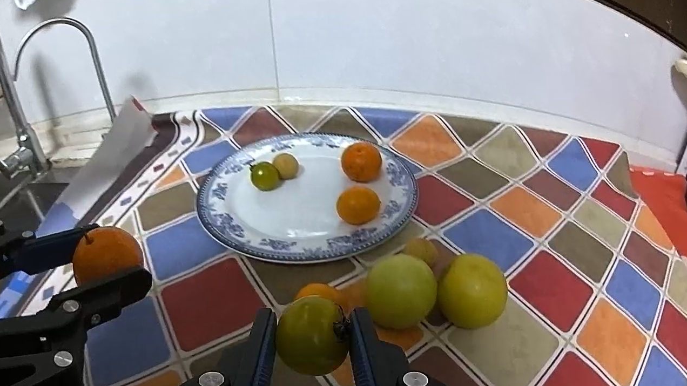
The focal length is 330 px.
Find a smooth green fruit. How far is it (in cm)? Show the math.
Pixel: (402, 283)
Edge pixels: (401, 254), (401, 328)
Size in the image = 328 − 254 = 74 px
True size ≈ 4.7 cm
Depth = focal length × true size ÷ size in the image = 330 × 4.7 ÷ 74 = 21.0 cm
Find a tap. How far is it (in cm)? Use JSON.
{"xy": [29, 156], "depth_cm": 45.8}
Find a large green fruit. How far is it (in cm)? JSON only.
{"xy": [473, 288], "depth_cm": 18.6}
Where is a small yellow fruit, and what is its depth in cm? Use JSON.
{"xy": [419, 246], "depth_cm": 24.2}
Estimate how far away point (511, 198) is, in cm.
31.5
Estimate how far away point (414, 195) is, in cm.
30.4
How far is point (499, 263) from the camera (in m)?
0.249
